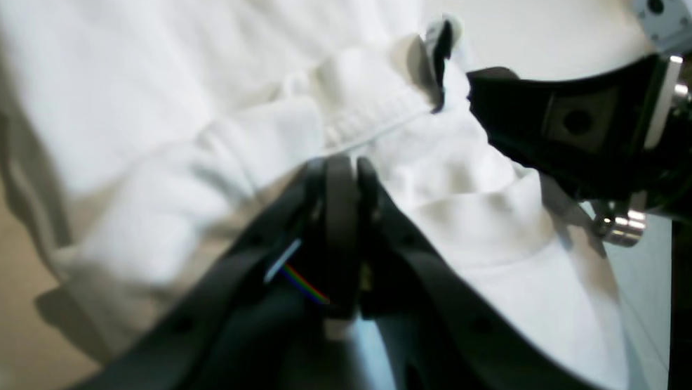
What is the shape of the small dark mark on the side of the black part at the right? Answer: Round
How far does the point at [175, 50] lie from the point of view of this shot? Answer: about 12.3cm
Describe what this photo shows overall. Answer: A close-up view shows a crumpled white item with folds and a seam, lying on a pale surface. Dark, blurry gripper parts reach in from the bottom, and another black mechanical part with silvery metal pieces is at the right. Part of the background is light and out of focus.
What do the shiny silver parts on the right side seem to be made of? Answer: Metal
